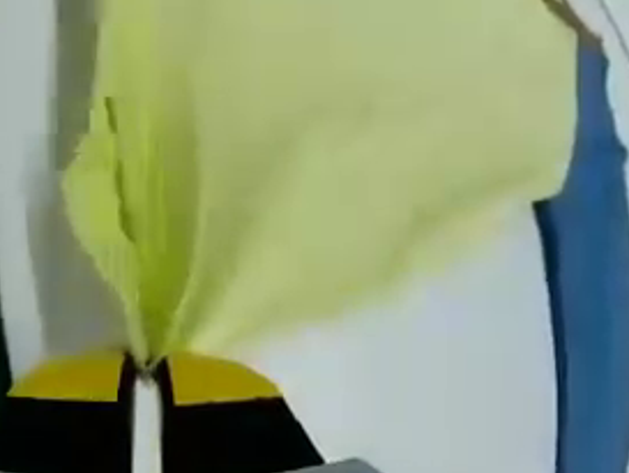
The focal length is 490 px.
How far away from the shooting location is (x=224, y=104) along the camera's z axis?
16.7cm

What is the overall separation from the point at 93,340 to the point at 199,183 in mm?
60

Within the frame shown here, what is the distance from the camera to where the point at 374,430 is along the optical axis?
0.169 metres

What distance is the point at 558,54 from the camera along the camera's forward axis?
31.2 cm

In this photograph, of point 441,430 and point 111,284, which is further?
point 441,430

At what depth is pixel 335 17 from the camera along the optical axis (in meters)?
0.208

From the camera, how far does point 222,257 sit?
151 mm

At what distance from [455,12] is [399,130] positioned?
0.353ft

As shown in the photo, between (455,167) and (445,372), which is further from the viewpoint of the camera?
(455,167)

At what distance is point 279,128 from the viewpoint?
17.6cm

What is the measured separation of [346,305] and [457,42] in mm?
162

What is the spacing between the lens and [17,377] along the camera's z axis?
11.5cm

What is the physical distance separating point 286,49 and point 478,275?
128 millimetres

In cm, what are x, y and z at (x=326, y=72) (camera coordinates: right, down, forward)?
(0.7, -6.6, 19.5)

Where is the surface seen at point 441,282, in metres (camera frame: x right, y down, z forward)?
(0.053, 0.020, 0.199)

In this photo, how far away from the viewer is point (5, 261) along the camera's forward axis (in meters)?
0.120

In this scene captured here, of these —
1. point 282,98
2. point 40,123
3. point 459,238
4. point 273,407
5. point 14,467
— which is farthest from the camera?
point 459,238

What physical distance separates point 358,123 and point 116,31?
102mm

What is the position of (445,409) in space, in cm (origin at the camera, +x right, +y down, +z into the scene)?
(5.7, 7.0, 18.7)

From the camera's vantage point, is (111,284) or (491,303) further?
(491,303)

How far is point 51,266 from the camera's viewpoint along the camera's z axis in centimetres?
12.6

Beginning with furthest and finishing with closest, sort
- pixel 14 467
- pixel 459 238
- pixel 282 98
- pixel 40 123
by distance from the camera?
pixel 459 238 > pixel 282 98 > pixel 40 123 > pixel 14 467

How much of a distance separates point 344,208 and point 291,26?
0.080m
